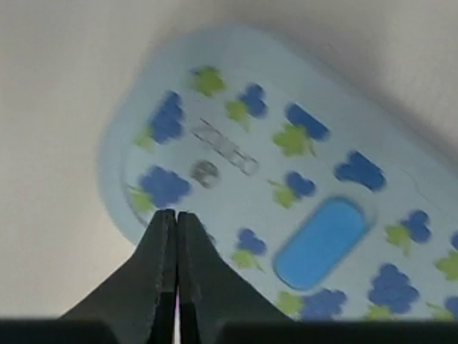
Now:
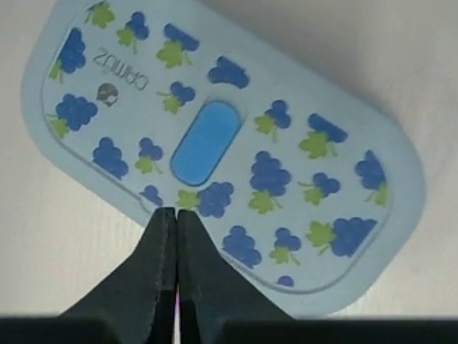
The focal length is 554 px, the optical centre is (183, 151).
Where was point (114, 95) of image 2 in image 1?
[214, 175]
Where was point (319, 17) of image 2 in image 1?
[453, 93]
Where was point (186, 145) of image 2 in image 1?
[296, 245]
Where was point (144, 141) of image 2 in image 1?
[244, 232]
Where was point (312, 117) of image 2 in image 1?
[456, 235]
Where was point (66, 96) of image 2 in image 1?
[154, 168]
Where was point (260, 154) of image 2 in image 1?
[385, 266]
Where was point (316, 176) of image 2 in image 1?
[450, 300]
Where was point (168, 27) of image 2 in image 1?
[292, 108]
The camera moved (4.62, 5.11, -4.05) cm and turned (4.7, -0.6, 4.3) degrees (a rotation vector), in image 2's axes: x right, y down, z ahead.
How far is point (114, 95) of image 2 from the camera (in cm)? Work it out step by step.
Match in image 1: (214, 175)
Lens distortion: small
Without the rotation = (214, 175) rotated by (-4.7, 0.6, -4.3) degrees = (223, 218)
Disparity in y = 218 − 95 = 123 px
Pixels from centre = 218 − 151 = 67 px
Depth = (focal length × move down − pixels from centre × move ahead) ÷ disparity = (554 × 5.11 − 67 × (-4.05)) ÷ 123 = (2830.94 − (-271.35)) ÷ 123 = 3102.29 ÷ 123 = 25.2 cm
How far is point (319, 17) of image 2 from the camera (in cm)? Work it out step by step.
Match in image 1: (453, 93)
Lens distortion: small
Without the rotation = (453, 93) rotated by (-4.7, 0.6, -4.3) degrees = (455, 118)
Disparity in x = 455 − 319 = 136 px
Pixels from centre = 455 − 183 = 272 px
Depth = (focal length × move right − pixels from centre × move ahead) ÷ disparity = (554 × 4.62 − 272 × (-4.05)) ÷ 136 = (2559.48 − (-1101.6)) ÷ 136 = 3661.08 ÷ 136 = 26.9 cm
